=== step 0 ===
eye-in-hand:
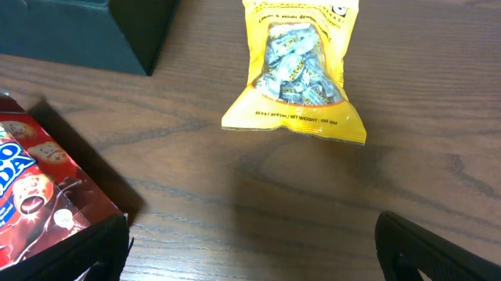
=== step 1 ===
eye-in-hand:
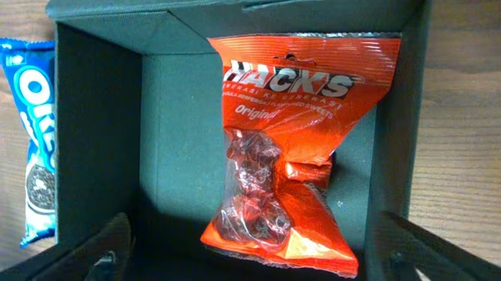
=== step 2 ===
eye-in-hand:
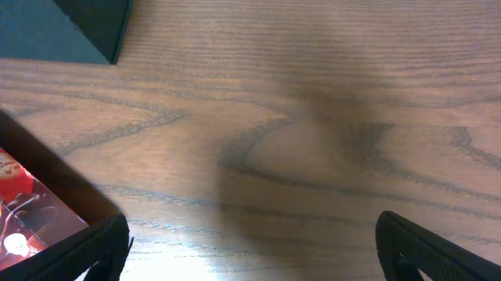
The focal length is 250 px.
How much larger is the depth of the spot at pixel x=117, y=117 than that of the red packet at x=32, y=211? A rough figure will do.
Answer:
Something like 5 cm.
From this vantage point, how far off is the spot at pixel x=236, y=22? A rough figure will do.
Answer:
Roughly 22 cm from the viewpoint.
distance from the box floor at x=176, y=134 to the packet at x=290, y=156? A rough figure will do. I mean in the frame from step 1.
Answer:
They're about 11 cm apart.
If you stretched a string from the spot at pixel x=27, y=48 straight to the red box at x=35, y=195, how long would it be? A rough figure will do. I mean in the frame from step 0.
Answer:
~15 cm
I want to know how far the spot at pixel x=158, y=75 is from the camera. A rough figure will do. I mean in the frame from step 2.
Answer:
Approximately 20 cm.
